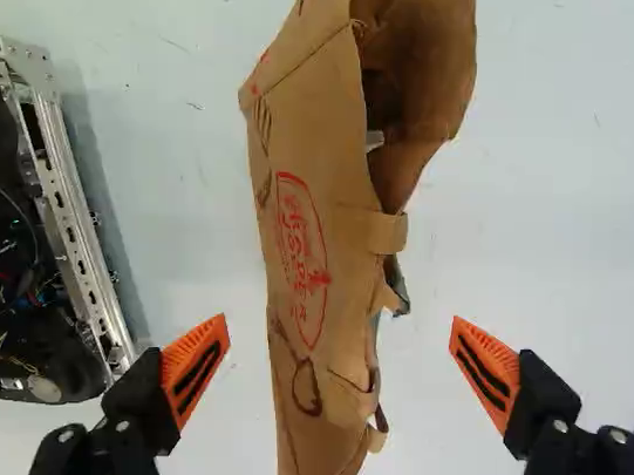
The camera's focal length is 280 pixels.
Need to know the nearer one: the point at (49, 104) or the point at (350, 97).
point at (350, 97)
Compared to the point at (189, 400), how much farther from the lens is the point at (573, 29), in cm? Digits only.
20.0
From this vantage point, how far off is the pale floor near (586, 203), in cm? Digits only.
38.4
i need the depth for the point at (611, 344)
I need it in cm. Digits only.
43.6
Range to the point at (47, 285), in cm? Digits only.
44.8
dist the point at (49, 104) to the pale floor near (586, 203), in cm? Digits only.
74.3
Determine whether the point at (594, 243) is located at a distance greater than 80 cm from the camera. True or false?
false
how far is it the point at (189, 400) to the point at (594, 243)
I need it in cm. Digits only.
56.1
